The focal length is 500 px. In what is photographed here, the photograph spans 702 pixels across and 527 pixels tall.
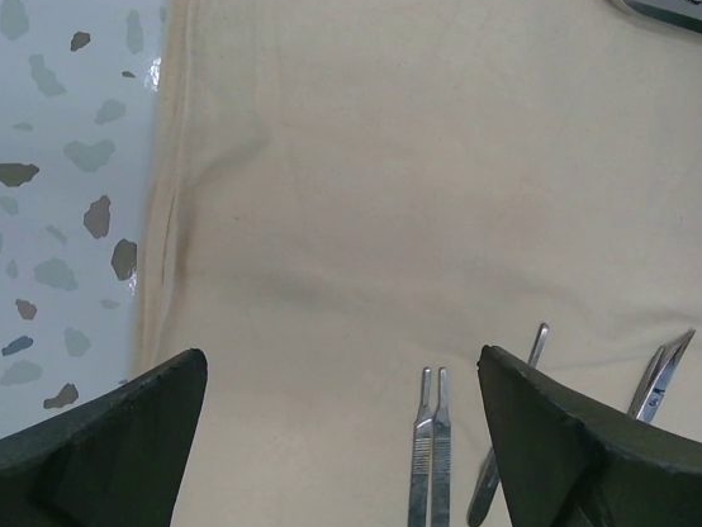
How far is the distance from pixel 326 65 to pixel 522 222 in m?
0.126

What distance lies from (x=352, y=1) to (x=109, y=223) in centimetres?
15.4

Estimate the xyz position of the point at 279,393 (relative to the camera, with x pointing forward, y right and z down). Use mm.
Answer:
(265, -38, 70)

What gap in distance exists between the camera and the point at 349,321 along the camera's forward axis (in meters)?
0.259

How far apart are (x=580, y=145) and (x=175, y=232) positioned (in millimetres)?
209

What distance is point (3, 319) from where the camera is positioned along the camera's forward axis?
0.245m

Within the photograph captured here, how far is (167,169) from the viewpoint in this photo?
236 mm

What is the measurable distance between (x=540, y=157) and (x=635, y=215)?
2.55 inches

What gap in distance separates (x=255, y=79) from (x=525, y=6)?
0.435 ft

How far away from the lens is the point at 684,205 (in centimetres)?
26.2

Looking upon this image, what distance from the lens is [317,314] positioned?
0.257 meters

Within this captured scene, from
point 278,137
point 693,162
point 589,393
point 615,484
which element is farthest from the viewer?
point 589,393

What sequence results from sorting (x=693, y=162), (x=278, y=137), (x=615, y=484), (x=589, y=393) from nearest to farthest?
(x=615, y=484), (x=278, y=137), (x=693, y=162), (x=589, y=393)

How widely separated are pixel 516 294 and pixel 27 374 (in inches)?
10.08

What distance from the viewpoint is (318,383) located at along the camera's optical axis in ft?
0.872

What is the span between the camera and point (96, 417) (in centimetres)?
9.5

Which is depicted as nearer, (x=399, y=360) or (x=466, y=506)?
(x=399, y=360)

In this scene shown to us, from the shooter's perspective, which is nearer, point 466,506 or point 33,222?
point 33,222

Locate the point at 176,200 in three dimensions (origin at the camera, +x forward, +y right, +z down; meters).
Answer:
(0.239, -0.083, -0.030)

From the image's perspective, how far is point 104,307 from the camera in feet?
0.814

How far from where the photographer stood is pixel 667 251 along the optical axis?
0.874 ft

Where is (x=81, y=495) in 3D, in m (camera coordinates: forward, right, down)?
(0.084, -0.045, 0.039)

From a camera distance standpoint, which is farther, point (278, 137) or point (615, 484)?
point (278, 137)
